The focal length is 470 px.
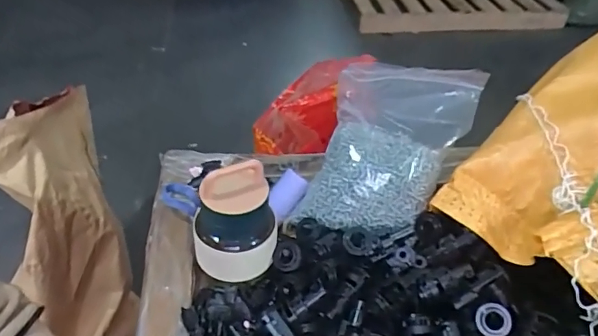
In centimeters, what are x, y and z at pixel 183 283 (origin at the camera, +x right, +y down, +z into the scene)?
(-11.0, 10.9, 44.6)

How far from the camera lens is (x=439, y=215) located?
459mm

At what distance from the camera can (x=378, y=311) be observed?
0.40 m

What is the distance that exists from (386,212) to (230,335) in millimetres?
185

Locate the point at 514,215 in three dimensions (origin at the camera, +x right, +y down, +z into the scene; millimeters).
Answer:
(205, 45, 452)

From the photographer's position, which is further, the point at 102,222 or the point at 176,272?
the point at 102,222

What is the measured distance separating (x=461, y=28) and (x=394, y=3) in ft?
1.36

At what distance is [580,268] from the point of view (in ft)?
1.18

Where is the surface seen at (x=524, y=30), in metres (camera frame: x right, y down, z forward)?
(1.206, -0.737, 2.535)

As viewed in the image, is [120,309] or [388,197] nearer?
[388,197]

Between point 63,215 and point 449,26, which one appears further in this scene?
point 449,26

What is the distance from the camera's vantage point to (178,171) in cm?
56.7

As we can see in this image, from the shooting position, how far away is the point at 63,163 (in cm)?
85.0

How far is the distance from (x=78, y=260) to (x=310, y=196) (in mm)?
604

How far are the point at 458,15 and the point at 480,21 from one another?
0.12 metres

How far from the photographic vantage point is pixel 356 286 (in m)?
0.42

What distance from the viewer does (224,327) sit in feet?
1.32

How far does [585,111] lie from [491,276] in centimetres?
17.2

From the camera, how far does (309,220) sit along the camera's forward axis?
478 millimetres

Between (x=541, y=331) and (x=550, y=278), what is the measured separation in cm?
6.4

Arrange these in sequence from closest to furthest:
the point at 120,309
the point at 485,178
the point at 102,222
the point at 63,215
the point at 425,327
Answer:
the point at 425,327, the point at 485,178, the point at 63,215, the point at 102,222, the point at 120,309

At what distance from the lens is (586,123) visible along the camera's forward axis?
0.43 metres

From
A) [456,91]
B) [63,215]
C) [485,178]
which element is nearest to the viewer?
[485,178]
